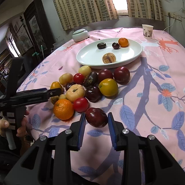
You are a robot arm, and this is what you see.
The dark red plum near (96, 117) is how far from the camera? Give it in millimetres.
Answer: About 109 mm.
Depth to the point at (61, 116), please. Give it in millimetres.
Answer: Its depth is about 164 mm.
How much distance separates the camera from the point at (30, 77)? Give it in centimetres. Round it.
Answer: Around 43 cm.
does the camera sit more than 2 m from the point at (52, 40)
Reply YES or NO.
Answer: NO
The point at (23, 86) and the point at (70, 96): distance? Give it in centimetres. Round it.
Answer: Straight line: 41 cm.
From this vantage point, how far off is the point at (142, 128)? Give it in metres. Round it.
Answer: 0.12 m.
